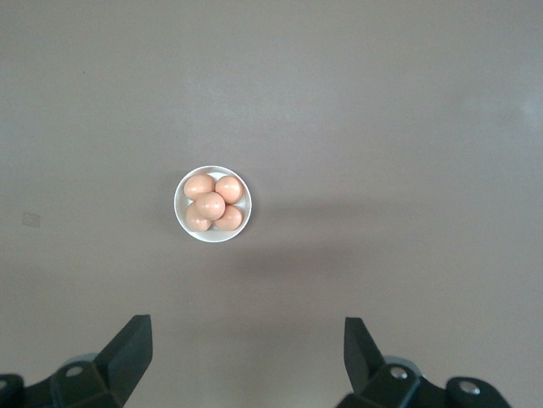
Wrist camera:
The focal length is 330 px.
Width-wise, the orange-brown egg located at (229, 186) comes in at four centimetres.
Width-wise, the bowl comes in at twelve centimetres.
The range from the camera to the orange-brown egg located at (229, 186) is fifty centimetres.
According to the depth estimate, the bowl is fifty-two centimetres from the camera.
